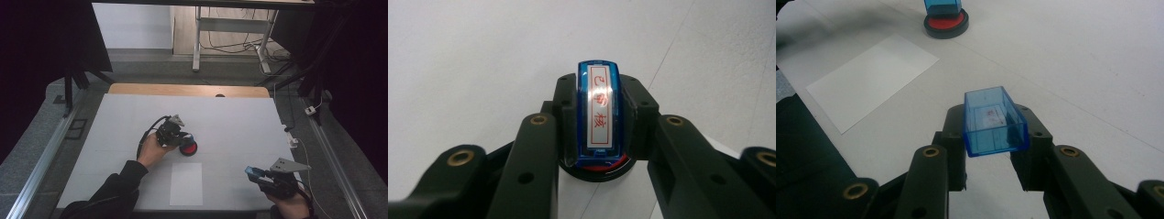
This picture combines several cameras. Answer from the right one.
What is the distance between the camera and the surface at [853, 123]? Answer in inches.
8.8 inches
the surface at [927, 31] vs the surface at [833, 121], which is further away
The surface at [927, 31]
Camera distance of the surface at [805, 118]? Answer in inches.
9.3 inches
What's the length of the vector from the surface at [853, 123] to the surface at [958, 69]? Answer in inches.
5.5 inches
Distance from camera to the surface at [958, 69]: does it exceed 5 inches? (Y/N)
Y
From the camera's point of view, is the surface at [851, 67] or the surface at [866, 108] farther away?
The surface at [851, 67]
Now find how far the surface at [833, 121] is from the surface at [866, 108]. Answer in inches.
1.5 inches
